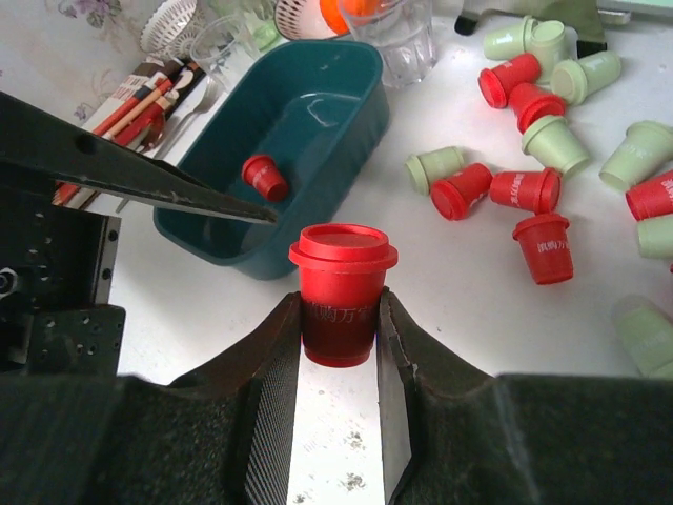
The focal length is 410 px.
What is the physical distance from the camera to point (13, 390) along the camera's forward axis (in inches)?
1.33

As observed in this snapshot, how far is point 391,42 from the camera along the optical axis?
385 millimetres

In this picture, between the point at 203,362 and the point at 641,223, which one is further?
the point at 203,362

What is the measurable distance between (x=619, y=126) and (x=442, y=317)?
0.200 meters

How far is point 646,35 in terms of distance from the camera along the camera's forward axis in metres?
0.337

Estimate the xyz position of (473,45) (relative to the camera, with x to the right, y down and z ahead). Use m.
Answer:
(0.135, -0.210, 0.412)

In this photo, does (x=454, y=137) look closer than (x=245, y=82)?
Yes

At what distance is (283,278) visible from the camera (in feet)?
1.228

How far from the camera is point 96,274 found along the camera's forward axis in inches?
7.96

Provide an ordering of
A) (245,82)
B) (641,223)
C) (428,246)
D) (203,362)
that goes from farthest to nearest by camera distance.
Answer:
(245,82), (203,362), (428,246), (641,223)

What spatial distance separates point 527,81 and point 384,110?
123mm

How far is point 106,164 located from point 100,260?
62 millimetres

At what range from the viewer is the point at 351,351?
140 millimetres

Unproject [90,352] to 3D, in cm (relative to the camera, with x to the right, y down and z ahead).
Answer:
(-12.1, 4.8, 19.9)

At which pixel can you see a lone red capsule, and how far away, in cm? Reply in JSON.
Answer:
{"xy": [263, 176], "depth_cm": 40.2}

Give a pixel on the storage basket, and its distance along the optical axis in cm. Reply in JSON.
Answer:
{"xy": [337, 179], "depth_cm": 35.6}

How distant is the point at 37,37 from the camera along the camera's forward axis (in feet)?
1.948

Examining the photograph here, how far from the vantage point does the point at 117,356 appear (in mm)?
213

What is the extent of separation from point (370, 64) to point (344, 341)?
1.050 ft
